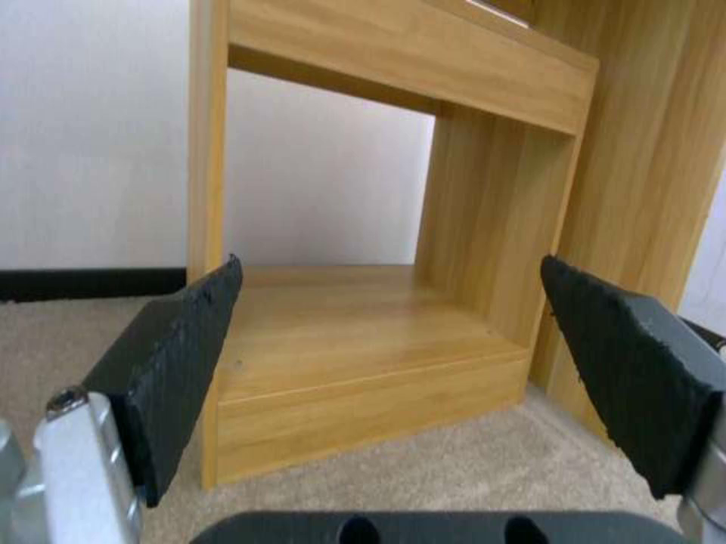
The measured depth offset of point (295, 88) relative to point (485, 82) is 362 mm.
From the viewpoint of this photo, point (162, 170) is 724 mm away.
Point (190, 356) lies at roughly 87 mm from the camera.
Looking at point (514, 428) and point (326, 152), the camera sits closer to point (514, 428).
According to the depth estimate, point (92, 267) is 707 mm from the camera.
